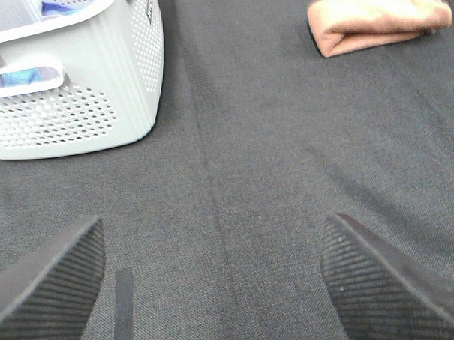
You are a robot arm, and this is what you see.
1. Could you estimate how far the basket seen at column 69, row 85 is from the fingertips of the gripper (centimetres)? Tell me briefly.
32 centimetres from the fingertips.
